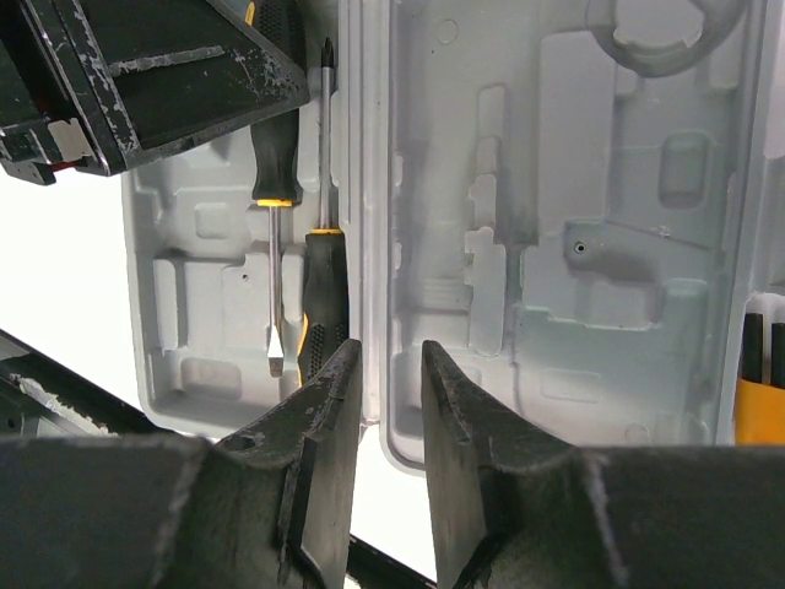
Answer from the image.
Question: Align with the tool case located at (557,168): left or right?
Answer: right

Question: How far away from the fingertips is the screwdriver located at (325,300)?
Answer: 0.053 m

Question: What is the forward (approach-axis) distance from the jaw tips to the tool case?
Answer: 0.056 m

